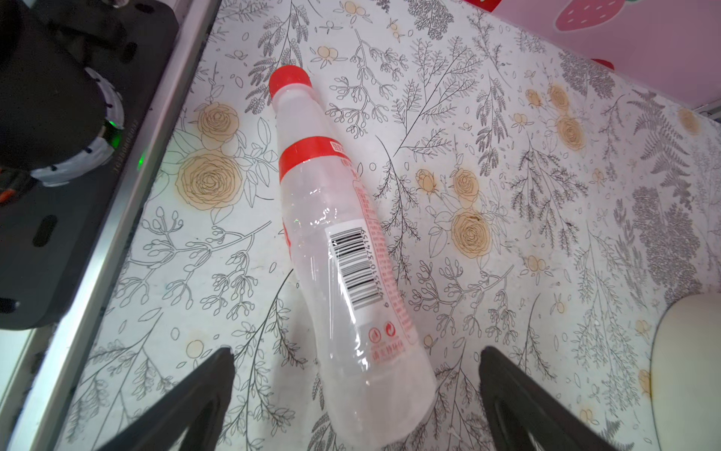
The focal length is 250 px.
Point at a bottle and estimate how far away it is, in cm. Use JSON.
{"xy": [376, 370], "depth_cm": 10.9}
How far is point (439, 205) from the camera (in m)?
0.212
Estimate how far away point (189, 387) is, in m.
0.073
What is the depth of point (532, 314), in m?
0.212
